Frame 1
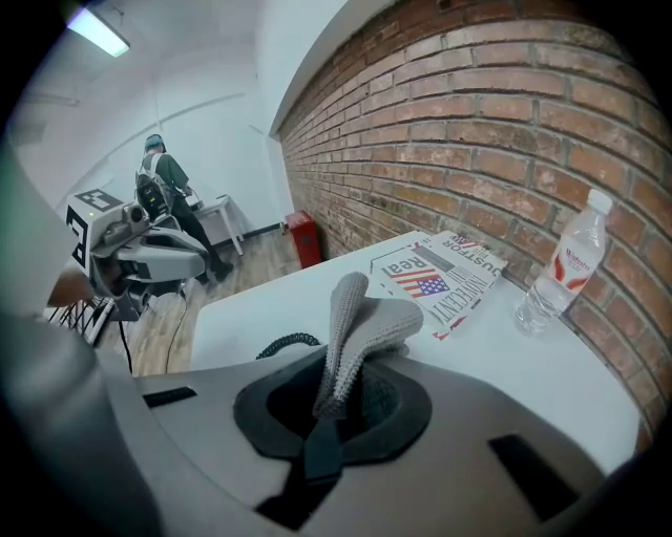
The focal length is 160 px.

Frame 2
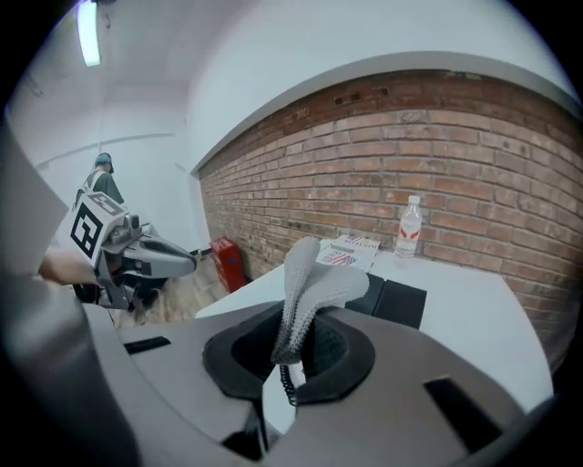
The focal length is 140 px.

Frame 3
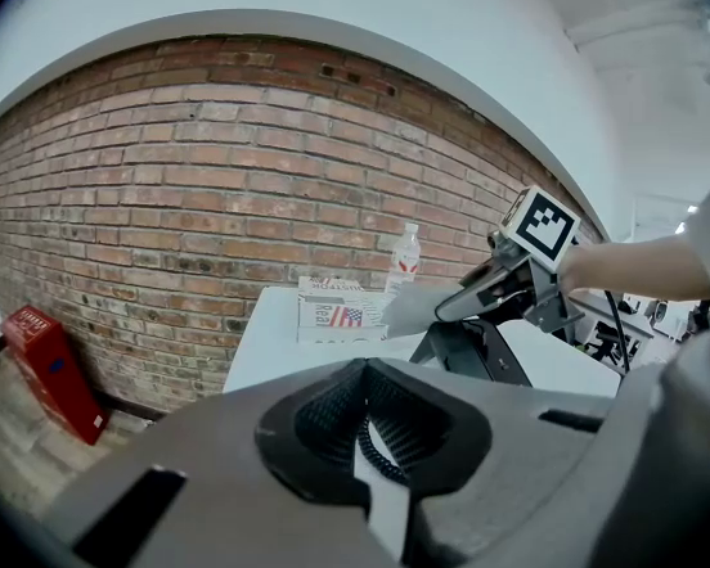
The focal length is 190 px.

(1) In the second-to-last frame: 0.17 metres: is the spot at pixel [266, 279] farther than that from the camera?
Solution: yes
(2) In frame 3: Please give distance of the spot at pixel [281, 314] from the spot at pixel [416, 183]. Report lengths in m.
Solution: 0.527
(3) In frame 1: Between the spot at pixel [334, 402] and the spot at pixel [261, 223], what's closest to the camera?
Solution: spot at pixel [334, 402]
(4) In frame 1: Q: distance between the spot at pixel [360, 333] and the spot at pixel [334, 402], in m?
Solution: 0.043
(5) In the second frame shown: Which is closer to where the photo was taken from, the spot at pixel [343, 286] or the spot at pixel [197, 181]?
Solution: spot at pixel [343, 286]
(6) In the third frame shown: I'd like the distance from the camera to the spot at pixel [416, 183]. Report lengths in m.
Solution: 0.533
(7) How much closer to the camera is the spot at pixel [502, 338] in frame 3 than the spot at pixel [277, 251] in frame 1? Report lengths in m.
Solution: 1.760
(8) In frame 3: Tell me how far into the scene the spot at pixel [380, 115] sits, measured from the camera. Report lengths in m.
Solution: 0.436
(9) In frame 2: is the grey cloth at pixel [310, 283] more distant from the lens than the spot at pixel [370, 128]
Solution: no
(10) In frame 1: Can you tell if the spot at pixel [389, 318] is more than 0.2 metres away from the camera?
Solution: no
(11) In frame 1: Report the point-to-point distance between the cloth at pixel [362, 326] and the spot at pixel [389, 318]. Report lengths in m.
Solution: 0.019
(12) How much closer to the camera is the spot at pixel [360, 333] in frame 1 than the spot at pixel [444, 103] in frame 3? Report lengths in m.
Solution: 0.359
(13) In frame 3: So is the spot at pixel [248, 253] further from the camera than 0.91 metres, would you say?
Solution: no
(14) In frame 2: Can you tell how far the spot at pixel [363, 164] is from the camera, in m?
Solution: 0.476
